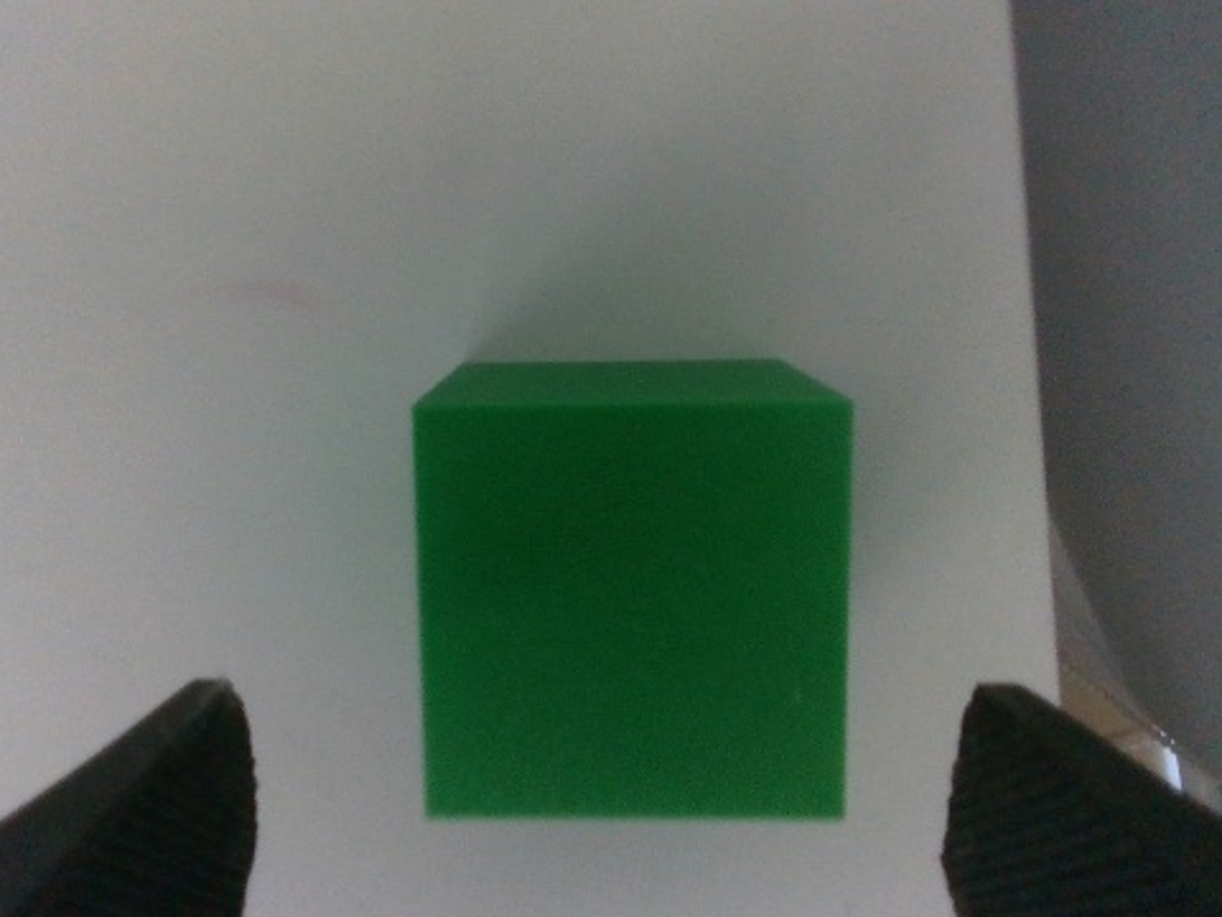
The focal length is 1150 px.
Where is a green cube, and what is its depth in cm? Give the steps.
Pixel: (635, 482)
Edge pixels: (421, 589), (846, 589)
Apparent span = 846 - 421 = 425 px
Physical span ≈ 4.9 cm
Distance = focal length × physical span / apparent span = 1150 × 4.9 / 425 = 13.3 cm
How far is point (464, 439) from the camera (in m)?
0.129
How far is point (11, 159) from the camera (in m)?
0.176
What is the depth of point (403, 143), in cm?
17.4
